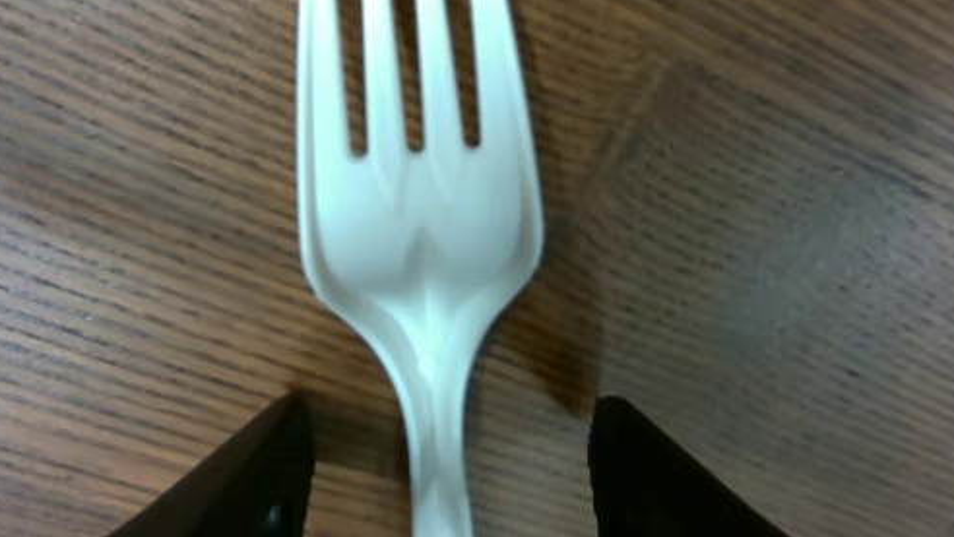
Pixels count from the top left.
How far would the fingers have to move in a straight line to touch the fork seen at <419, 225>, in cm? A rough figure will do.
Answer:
Around 3 cm
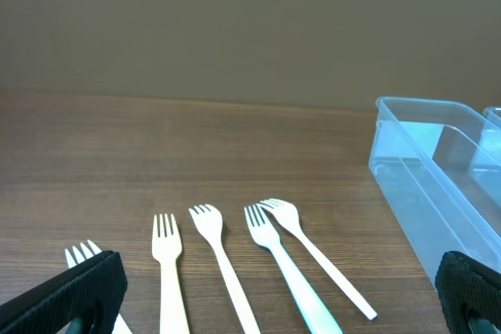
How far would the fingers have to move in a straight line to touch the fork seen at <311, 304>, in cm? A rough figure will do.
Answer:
Around 20 cm
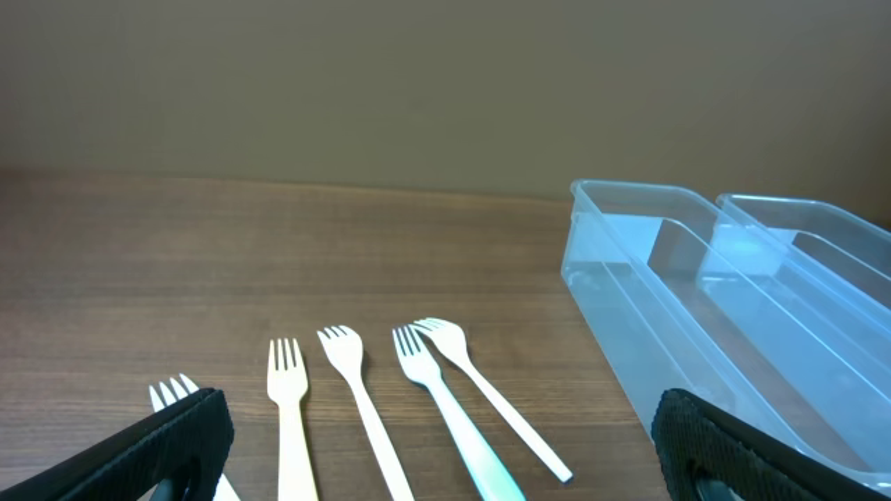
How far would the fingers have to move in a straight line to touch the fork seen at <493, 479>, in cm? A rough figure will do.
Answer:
Around 19 cm
